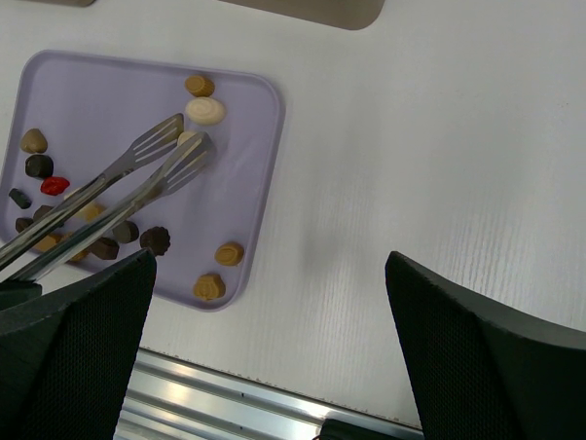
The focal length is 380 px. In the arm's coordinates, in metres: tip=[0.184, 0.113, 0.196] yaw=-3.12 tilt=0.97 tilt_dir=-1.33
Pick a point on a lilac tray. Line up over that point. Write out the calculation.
Lilac tray: pixel (91, 104)
Going straight down, the gripper lands at: (337, 245)
Error right in the image ~ -0.259 m
Error up in the image ~ 0.145 m
Image right, in the arm's axes = (cos(yaw), sin(yaw)) = (cos(-3.12), sin(-3.12)) = (-1.000, -0.022)
Image up, in the arm's axes = (-sin(yaw), cos(yaw)) = (0.022, -1.000)
Move = error right * image right + error up * image up = -0.259 * (-1.000, -0.022) + 0.145 * (0.022, -1.000) = (0.262, -0.139) m
Target = tip + move = (0.184, 0.113) + (0.262, -0.139) = (0.446, -0.026) m
Distance to move = sqrt(0.262**2 + (-0.139)**2) = 0.297 m
Lined up before the move (within 0.02 m)? 0.297 >= 0.02, so no
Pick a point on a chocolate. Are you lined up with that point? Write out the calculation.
Chocolate: pixel (156, 238)
Going straight down, the gripper lands at: (337, 245)
Error right in the image ~ -0.168 m
Error up in the image ~ 0.004 m
Image right, in the arm's axes = (cos(yaw), sin(yaw)) = (cos(-3.12), sin(-3.12)) = (-1.000, -0.022)
Image up, in the arm's axes = (-sin(yaw), cos(yaw)) = (0.022, -1.000)
Move = error right * image right + error up * image up = -0.168 * (-1.000, -0.022) + 0.004 * (0.022, -1.000) = (0.168, 0.000) m
Target = tip + move = (0.184, 0.113) + (0.168, 0.000) = (0.352, 0.113) m
Distance to move = sqrt(0.168**2 + 0.000**2) = 0.168 m
Lined up (within 0.02 m)? 0.168 >= 0.02, so no
